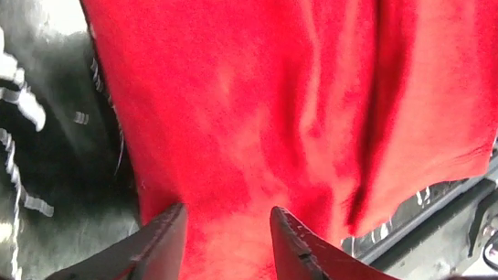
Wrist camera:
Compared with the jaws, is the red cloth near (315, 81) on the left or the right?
right
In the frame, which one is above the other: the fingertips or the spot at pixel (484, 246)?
the fingertips
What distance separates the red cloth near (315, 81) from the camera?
14.9 centimetres
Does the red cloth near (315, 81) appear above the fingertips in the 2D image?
yes
